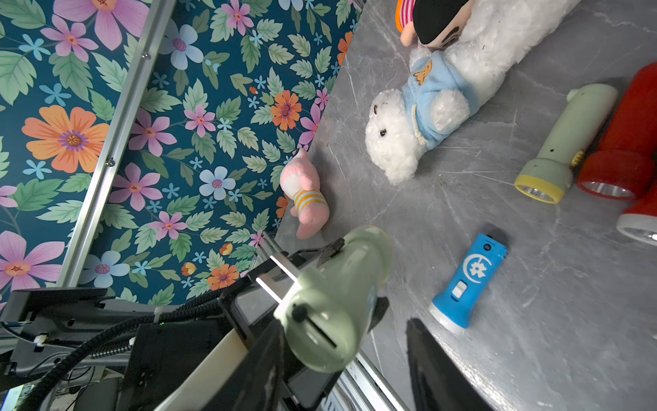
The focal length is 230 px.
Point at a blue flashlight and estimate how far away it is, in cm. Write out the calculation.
Location: (452, 304)
Opposite edges: (443, 325), (490, 238)
Apparent size = sqrt((490 - 443)^2 + (325 - 238)^2) = 99 px
Real size: about 11.3 cm
Distance = focal length * real size / apparent size = 230 * 11.3 / 99 = 26.3 cm
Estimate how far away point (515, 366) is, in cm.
25.8
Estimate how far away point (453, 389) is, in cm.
6.1
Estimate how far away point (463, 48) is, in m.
0.290
